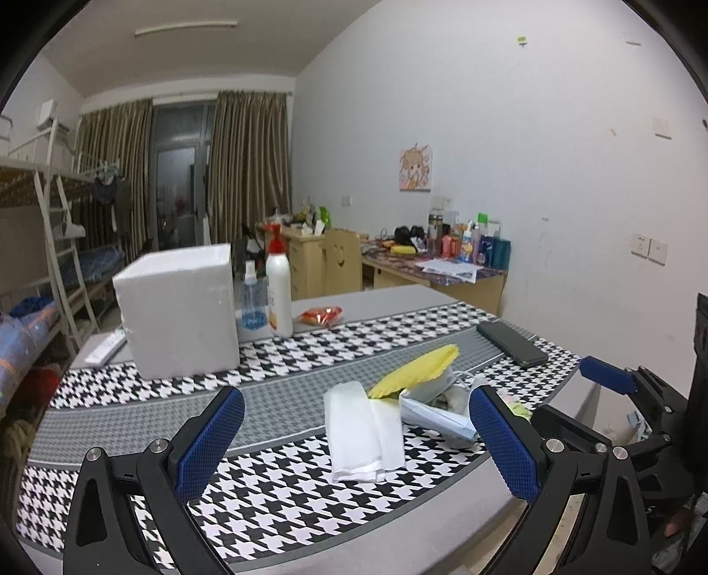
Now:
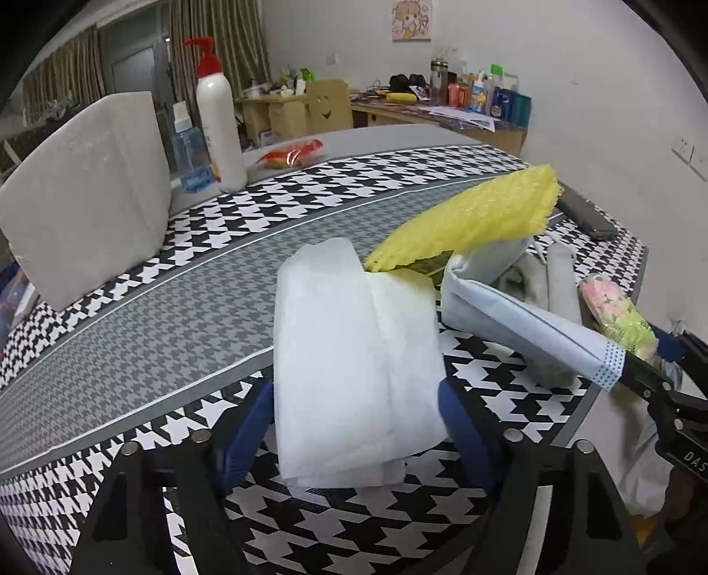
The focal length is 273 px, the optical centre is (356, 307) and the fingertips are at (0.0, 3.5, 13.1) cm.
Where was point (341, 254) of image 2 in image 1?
[356, 389]
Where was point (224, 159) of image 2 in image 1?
[281, 316]
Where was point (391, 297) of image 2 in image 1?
[379, 409]
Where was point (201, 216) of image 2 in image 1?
[264, 351]
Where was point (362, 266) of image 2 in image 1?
[366, 395]
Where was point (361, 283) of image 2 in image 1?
[366, 402]
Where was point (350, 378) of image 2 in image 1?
[358, 437]
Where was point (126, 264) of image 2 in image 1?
[213, 369]
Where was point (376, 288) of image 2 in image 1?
[373, 405]
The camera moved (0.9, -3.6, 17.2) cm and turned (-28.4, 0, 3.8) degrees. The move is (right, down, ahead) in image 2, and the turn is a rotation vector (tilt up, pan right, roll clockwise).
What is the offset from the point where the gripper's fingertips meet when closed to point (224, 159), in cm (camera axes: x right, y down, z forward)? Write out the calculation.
Same point in image 1: (281, 316)
Lens distortion: too large to triangulate
Estimated depth ≈ 24.0 cm
Right of the camera ≈ -14.4 cm
Down from the camera ≈ -16.1 cm
Offset = (right, down, depth) - fingertips = (-14.4, -16.1, 24.0) - (0.0, 3.5, 13.1) = (-14.4, -19.6, 10.9) cm
Between the fingers? no
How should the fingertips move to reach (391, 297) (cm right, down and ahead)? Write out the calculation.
Same point in image 1: (379, 409)
Lens distortion: too large to triangulate
Estimated depth ≈ 13.8 cm
Right of the camera = (x - centre x) * depth / focal length = (391 - 356) * 13.8 / 273 = 1.8 cm
Down from the camera = (y - centre y) * depth / focal length = (297 - 307) * 13.8 / 273 = -0.5 cm
Offset = (right, down, depth) - fingertips = (1.8, -0.5, 13.8) - (0.0, 3.5, 13.1) = (1.8, -4.0, 0.7) cm
Between the fingers? no
